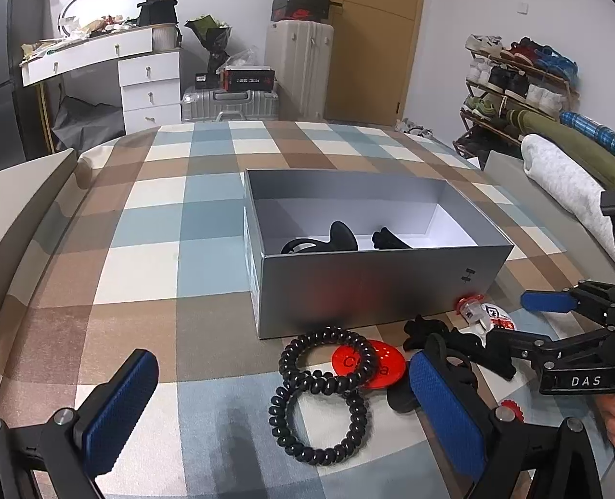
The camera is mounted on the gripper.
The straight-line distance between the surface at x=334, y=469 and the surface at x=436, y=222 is 9.0 inches.
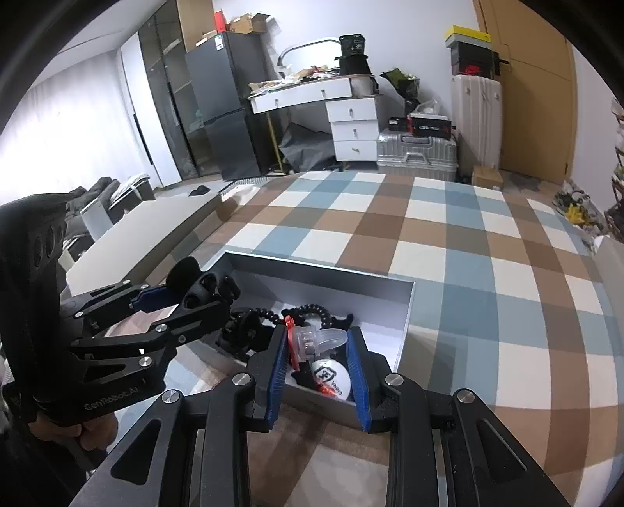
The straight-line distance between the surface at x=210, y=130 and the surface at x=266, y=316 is 89.2 inches.
